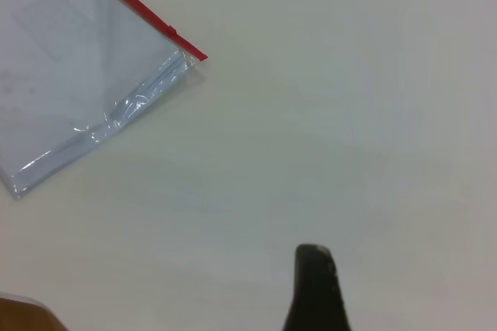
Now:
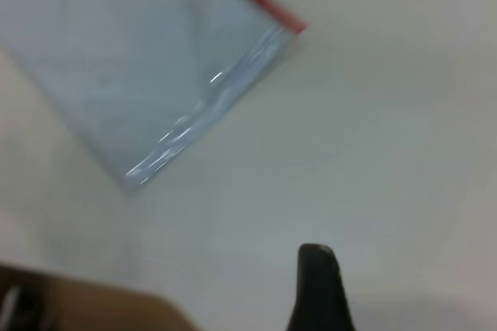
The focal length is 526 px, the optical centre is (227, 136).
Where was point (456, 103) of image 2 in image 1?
[322, 132]
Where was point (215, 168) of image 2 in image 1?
[107, 174]
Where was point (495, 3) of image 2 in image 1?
[351, 62]
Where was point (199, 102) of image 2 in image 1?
[97, 117]
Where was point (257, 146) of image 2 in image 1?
[149, 156]
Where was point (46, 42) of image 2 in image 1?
out of view
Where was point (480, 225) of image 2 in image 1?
[342, 229]
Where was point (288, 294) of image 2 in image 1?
[169, 290]
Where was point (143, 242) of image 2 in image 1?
[22, 241]
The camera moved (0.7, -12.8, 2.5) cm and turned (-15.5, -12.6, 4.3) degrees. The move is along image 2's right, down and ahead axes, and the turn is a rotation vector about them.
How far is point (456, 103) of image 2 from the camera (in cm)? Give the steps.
Same point in image 1: (322, 132)
Lens distortion: small
With the camera's turn undone = (322, 132) rotated by (15.5, 12.6, -4.3) degrees = (450, -33)
Shift in y = -33 - 103 = -136 px
Pixels from centre = -33 - 136 = -169 px
Depth = (focal length * move down - pixels from centre * move ahead) / shift = (526 * (-12.8) - (-169) * 2.5) / (-136) = (-6732.8 - (-422.5)) / (-136) = -6310.3 / (-136) = 46.4 cm
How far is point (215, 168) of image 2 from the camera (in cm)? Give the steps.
Same point in image 1: (107, 174)
Lens distortion: small
With the camera's turn undone = (107, 174) rotated by (15.5, 12.6, -4.3) degrees = (222, 35)
Shift in y = 35 - 168 = -133 px
Pixels from centre = 35 - 136 = -101 px
Depth = (focal length * move down - pixels from centre * move ahead) / shift = (526 * (-12.8) - (-101) * 2.5) / (-133) = (-6732.8 - (-252.5)) / (-133) = -6480.3 / (-133) = 48.7 cm
